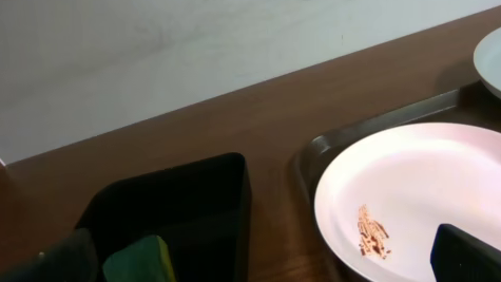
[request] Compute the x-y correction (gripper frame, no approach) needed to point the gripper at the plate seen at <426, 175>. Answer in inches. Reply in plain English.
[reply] You'd move 5.8 inches to the right and 4.3 inches down.
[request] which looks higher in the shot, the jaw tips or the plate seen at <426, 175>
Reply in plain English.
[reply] The plate seen at <426, 175> is higher in the shot.
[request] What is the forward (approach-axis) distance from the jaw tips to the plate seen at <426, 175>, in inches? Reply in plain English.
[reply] Still 7.6 inches.
